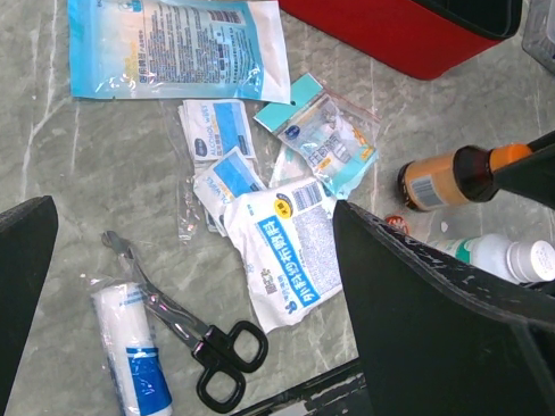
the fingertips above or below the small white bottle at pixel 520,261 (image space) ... above
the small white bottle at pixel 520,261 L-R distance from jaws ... 8.9in right
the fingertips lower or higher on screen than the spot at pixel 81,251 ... higher
